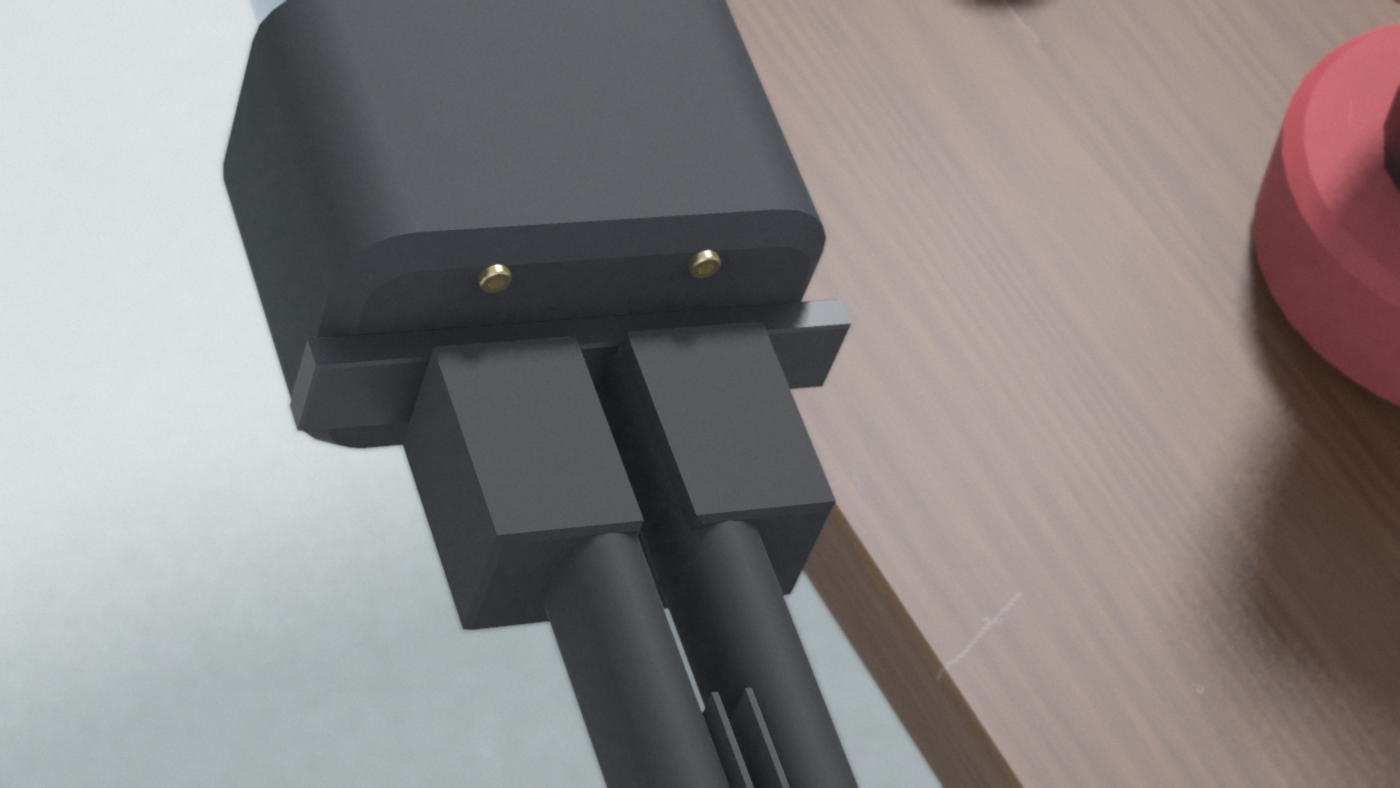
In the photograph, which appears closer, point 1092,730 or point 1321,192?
point 1092,730

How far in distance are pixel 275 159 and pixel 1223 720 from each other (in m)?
0.272

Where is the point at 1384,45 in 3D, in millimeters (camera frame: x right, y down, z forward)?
(158, -80, 803)

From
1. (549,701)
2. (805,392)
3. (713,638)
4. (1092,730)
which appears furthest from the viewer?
(549,701)

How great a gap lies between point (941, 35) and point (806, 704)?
1.222 ft

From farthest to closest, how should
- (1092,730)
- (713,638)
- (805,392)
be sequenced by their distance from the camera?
(805,392)
(1092,730)
(713,638)

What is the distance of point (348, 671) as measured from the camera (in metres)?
1.832

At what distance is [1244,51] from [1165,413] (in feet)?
0.398

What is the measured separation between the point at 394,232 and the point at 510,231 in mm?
18

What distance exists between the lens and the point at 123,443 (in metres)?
1.911

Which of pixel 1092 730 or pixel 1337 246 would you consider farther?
pixel 1337 246

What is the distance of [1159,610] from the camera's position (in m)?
0.734

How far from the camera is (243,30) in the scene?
2126mm

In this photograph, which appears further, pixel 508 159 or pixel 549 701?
pixel 549 701

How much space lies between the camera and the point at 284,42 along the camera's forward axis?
0.533 metres

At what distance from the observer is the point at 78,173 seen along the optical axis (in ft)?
6.676

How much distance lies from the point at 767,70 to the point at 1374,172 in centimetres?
14.5

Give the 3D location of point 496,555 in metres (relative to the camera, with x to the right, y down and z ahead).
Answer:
(-0.029, 0.023, 0.498)

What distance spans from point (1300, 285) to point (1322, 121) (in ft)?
0.125

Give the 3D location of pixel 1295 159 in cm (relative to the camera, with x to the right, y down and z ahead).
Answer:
(13.3, -5.2, 77.8)

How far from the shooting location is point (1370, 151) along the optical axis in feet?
2.558

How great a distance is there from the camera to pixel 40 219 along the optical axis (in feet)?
6.590

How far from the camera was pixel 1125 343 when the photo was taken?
781 mm
